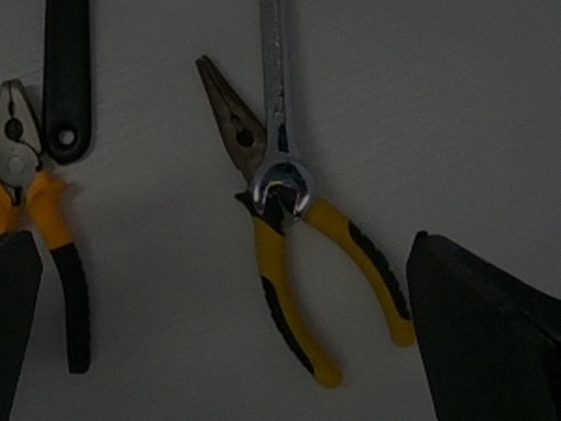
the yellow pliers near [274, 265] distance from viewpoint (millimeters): 335
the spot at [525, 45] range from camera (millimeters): 345
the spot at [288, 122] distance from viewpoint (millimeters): 338
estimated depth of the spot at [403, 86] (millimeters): 346
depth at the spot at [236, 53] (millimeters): 347
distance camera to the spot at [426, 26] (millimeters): 345
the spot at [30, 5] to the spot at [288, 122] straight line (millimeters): 141
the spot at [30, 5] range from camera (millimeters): 348
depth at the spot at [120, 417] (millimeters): 348
